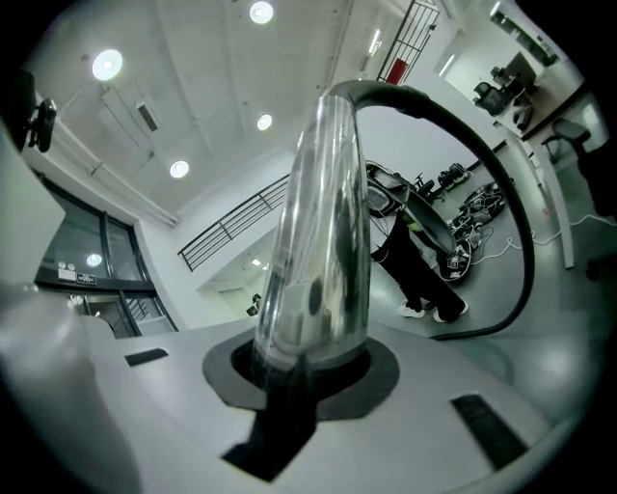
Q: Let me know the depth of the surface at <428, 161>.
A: ~101.1 in.
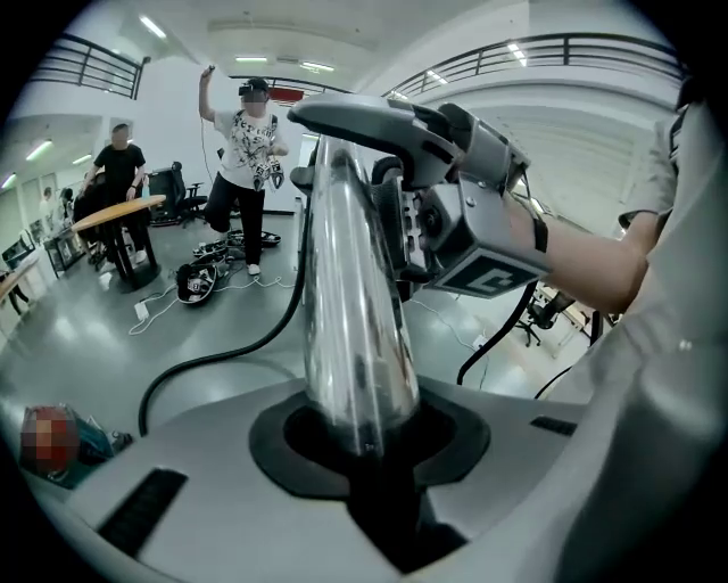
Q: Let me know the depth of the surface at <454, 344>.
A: ~54.0 in.
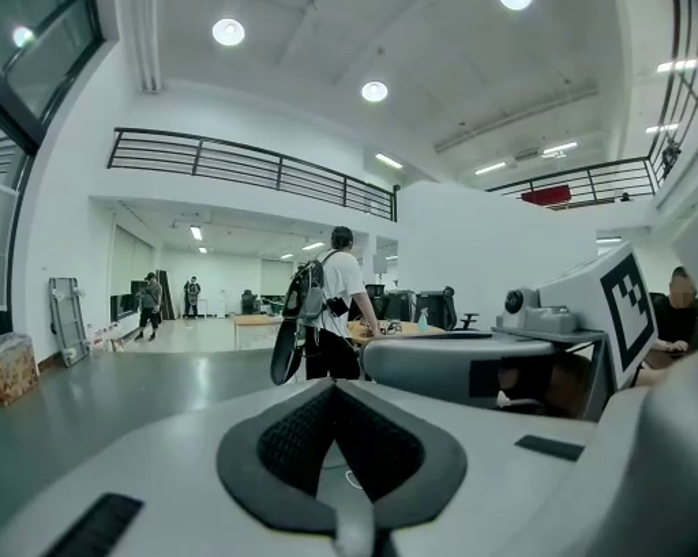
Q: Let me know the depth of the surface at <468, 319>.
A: ~127.3 in.
